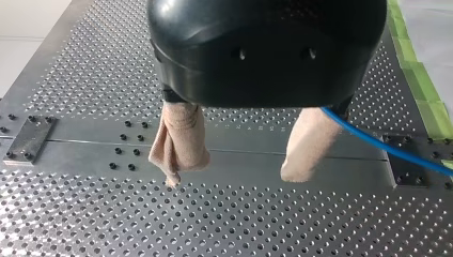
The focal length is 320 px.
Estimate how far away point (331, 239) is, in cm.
45.8
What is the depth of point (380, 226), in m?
0.464
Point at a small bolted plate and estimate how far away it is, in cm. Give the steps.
Pixel: (22, 152)
Endpoints: (15, 164), (44, 117)
Size in pixels = √((44 - 15)² + (164 - 117)²) = 55 px
Real size ≈ 9.8 cm
Distance = focal length × real size / size in pixels = 320 × 9.8 / 55 = 57.0 cm
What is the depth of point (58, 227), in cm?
45.9
